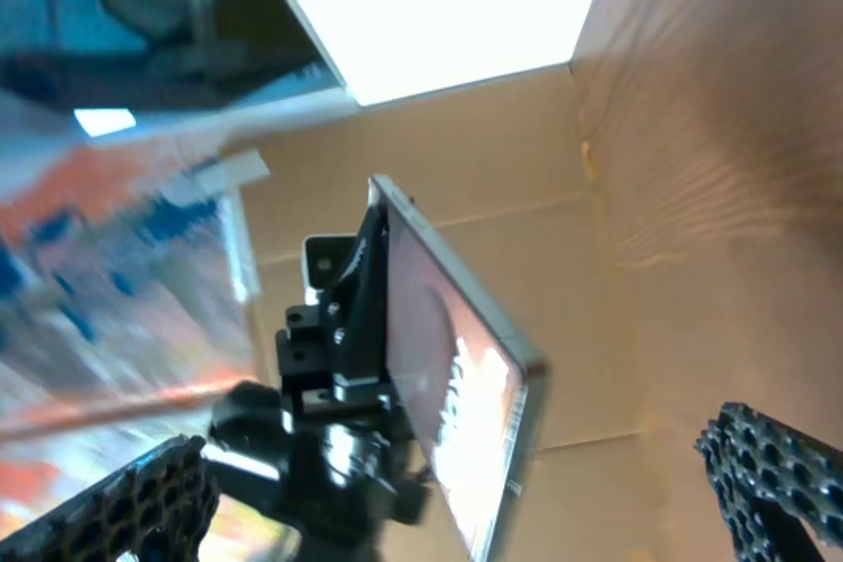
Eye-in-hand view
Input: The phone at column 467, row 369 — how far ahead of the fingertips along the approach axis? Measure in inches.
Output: Around 1.4 in forward.
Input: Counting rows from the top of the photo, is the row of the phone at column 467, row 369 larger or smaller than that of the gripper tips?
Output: The row number is smaller for the phone at column 467, row 369.
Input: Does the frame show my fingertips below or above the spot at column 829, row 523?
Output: In the frame, the fingertips are above the spot at column 829, row 523.
